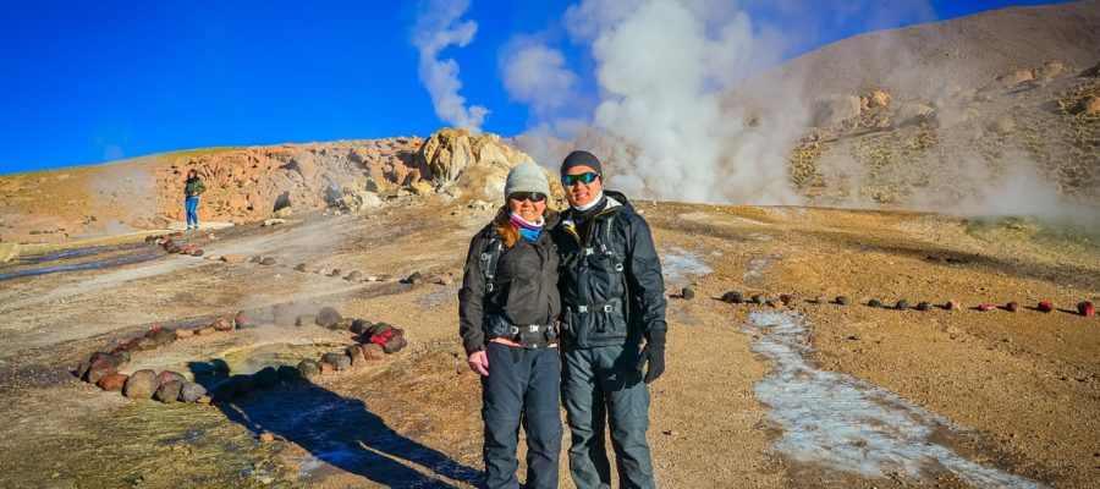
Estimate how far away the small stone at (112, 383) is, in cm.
587.1
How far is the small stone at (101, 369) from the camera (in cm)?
612.9
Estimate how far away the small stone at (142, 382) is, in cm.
566.0
